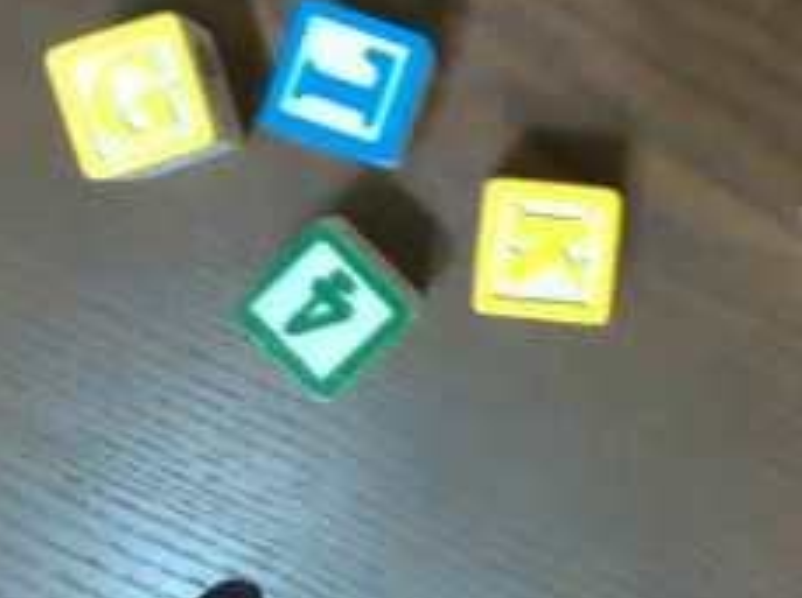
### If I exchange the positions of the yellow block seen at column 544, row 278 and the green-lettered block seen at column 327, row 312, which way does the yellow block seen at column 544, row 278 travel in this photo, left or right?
left

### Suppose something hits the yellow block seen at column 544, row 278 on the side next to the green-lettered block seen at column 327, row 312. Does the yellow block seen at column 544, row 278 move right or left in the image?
right

